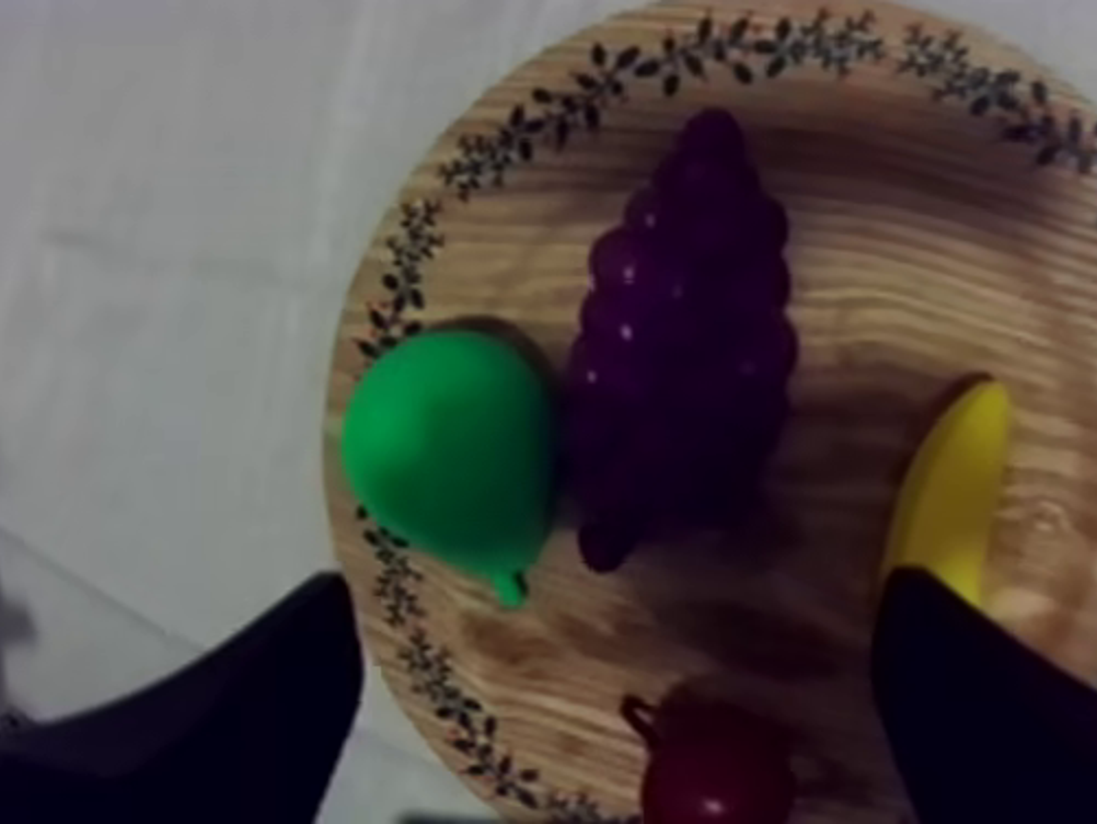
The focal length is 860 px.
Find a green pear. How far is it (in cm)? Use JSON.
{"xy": [449, 450], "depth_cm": 23.0}
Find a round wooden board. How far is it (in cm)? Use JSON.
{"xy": [1074, 329], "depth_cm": 22.9}
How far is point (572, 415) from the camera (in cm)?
22.8
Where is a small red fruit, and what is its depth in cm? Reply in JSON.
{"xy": [712, 763], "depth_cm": 23.0}
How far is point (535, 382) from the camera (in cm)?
25.2
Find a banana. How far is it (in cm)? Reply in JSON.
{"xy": [953, 494], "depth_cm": 21.9}
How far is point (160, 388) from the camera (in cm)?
32.3
